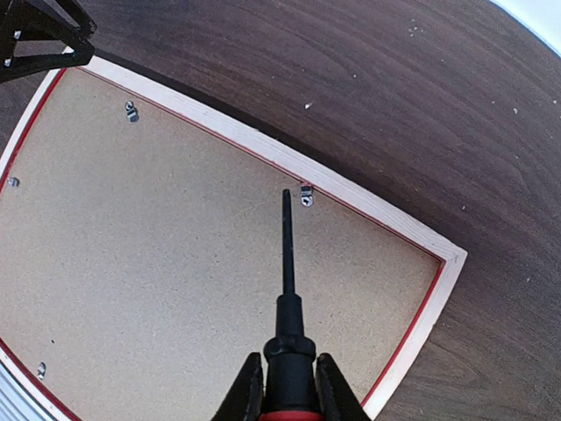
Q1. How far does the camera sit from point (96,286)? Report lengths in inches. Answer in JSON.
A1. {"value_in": 8.1}

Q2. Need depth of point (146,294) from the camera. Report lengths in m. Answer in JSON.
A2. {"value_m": 0.206}

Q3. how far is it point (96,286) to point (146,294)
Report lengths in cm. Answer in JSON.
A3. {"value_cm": 4.9}

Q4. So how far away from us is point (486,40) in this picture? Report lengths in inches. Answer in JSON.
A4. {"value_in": 9.8}

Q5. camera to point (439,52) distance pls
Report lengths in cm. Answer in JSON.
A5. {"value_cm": 24.6}

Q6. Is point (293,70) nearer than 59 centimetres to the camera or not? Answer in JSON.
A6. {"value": true}

